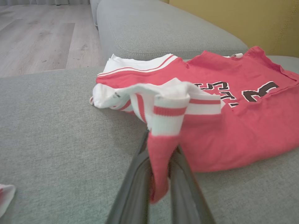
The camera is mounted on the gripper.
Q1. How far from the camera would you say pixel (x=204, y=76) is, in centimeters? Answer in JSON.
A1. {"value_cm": 26.4}

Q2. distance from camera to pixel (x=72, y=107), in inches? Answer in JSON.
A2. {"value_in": 7.7}

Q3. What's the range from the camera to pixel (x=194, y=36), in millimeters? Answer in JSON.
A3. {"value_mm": 551}

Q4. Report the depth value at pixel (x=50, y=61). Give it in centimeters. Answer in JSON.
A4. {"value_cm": 110.0}

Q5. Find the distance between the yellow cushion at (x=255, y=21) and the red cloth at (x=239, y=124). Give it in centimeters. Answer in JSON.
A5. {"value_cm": 69.8}

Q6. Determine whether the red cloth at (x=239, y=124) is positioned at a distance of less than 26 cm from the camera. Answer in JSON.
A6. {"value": true}

